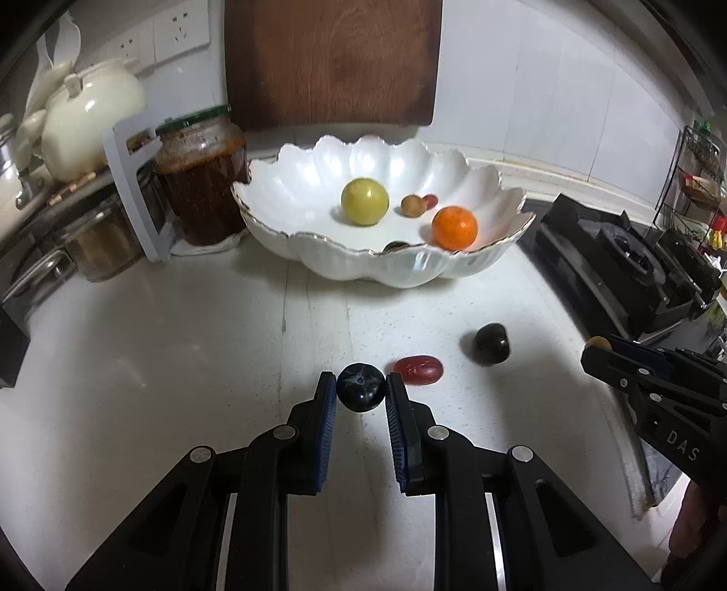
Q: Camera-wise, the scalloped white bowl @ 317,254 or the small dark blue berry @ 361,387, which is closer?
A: The small dark blue berry.
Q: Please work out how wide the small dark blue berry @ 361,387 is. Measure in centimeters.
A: I'd say 2.3 cm.
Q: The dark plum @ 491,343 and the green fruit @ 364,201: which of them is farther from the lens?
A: the green fruit
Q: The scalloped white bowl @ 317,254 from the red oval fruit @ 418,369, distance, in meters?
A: Straight line: 0.094 m.
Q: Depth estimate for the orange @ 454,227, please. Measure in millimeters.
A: The depth is 234 mm.
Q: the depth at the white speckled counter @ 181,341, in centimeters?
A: Close to 19.1 cm.
